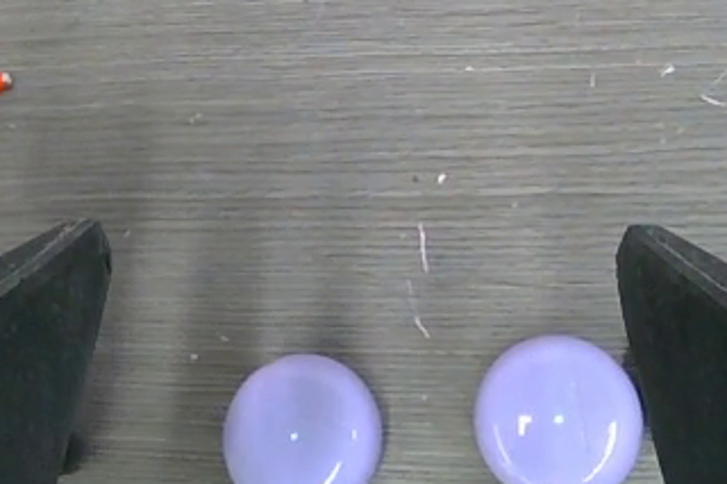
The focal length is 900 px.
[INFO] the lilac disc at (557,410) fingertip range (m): 0.14
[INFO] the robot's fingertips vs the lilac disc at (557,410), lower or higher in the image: higher
